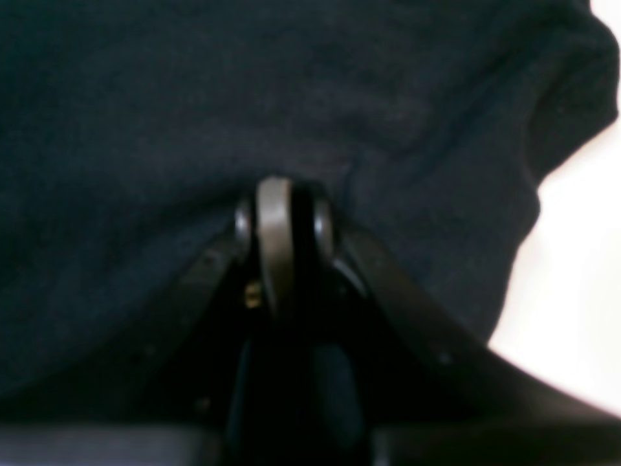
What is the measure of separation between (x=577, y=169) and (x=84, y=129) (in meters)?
0.182

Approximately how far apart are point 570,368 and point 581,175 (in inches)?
2.79

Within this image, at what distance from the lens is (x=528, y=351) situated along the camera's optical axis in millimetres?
129

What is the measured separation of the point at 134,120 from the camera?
4.97 inches

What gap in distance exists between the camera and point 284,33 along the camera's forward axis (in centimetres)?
13.3

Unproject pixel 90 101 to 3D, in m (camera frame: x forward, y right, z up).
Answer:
(0.125, -0.080, 0.048)

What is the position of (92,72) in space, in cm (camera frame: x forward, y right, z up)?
(12.6, -8.0, 5.9)

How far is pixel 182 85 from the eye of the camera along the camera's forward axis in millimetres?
129

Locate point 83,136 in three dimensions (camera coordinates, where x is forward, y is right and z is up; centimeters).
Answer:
(12.3, -8.1, 3.4)

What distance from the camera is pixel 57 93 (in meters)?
0.124

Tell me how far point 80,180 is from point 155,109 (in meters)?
0.036

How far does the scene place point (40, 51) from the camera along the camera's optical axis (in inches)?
4.91

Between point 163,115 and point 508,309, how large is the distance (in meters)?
0.143

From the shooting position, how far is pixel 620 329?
0.430ft

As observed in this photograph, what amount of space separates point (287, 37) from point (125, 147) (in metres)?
0.073

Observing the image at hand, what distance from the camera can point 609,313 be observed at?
0.431 feet

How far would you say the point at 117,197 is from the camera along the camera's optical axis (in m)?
0.119
